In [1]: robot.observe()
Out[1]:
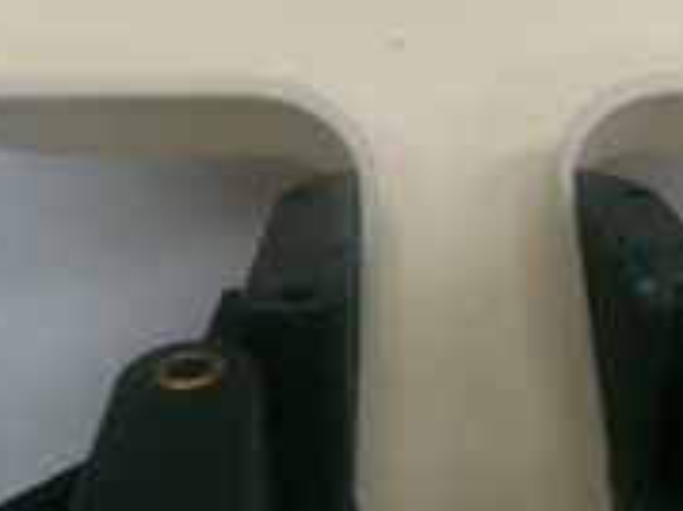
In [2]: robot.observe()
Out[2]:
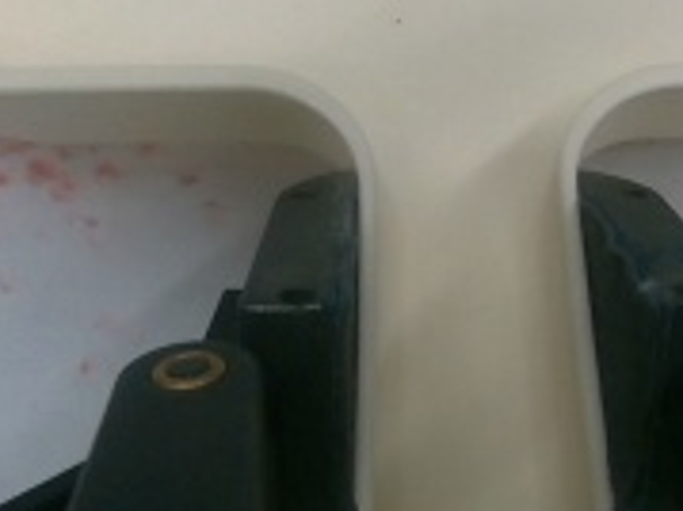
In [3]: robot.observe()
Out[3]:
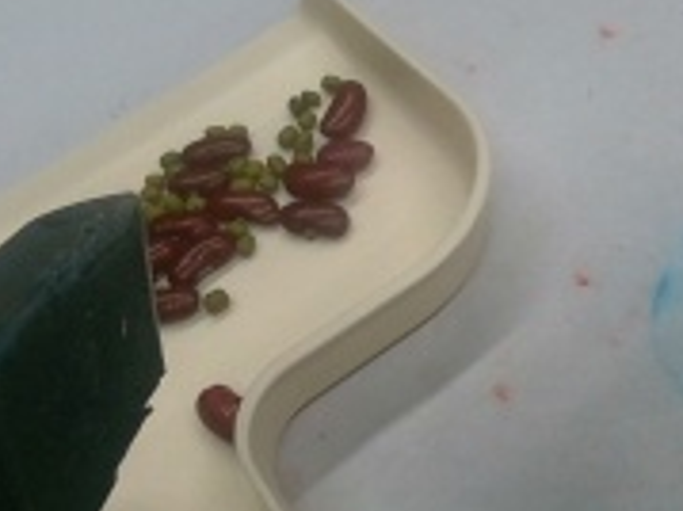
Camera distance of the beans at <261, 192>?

19.0 cm.

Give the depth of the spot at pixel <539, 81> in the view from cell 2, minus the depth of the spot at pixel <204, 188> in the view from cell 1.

-7.6 cm.

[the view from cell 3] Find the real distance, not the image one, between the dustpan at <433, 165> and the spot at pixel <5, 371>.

12.9 cm.

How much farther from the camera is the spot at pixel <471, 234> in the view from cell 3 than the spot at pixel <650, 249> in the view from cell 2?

8.0 cm.

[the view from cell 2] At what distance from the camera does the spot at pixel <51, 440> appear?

12.5 cm.

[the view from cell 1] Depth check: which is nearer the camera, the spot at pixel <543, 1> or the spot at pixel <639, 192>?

The spot at pixel <639, 192>.

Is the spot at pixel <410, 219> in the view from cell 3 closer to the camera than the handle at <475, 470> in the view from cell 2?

No.

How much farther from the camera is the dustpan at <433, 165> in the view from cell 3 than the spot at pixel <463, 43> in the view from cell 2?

6.9 cm.

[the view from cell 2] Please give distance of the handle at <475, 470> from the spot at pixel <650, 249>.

3.5 cm.

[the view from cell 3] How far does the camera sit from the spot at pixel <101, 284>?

9.0 cm.

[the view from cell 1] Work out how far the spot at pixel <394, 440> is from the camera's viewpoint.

9.7 cm.

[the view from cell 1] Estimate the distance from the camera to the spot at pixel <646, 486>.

7.4 cm.

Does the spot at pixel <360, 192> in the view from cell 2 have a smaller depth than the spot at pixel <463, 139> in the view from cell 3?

Yes.

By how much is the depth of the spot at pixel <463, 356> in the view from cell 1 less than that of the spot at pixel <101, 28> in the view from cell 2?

2.1 cm.

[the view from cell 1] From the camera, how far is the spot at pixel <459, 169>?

10.9 cm.

